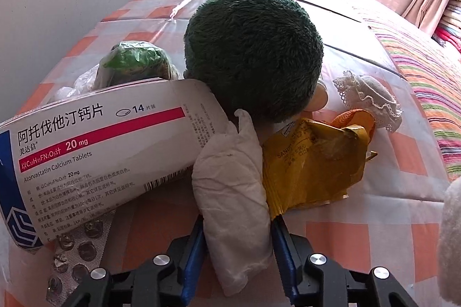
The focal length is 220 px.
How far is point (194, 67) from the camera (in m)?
0.136
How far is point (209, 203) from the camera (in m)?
0.099
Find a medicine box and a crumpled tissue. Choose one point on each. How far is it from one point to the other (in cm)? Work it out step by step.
Medicine box: pixel (99, 157), depth ≈ 9.2 cm
Crumpled tissue: pixel (231, 192), depth ≈ 10.0 cm
Gap in the image plane ≈ 6.9 cm
Depth gap = 10.0 - 9.2 = 0.8 cm
Straight-line distance = √(gap in the image plane² + depth gap²) = √(6.9² + 0.8²) = 6.9 cm
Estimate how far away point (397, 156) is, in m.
0.182
